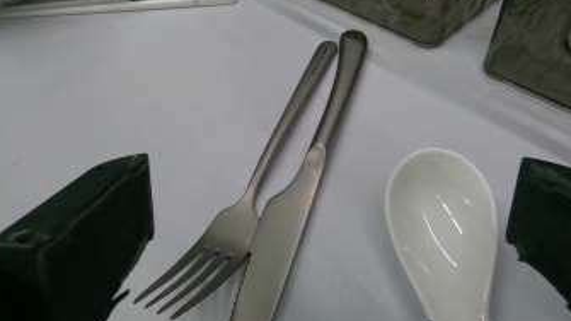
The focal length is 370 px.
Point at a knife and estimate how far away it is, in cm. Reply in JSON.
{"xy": [276, 236], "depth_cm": 16.0}
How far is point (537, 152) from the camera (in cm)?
17.2
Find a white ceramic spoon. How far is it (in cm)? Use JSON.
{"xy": [440, 200], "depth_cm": 14.7}
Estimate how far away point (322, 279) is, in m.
0.146
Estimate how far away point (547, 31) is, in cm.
17.4
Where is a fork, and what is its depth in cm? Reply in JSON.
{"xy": [217, 253], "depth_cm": 15.8}
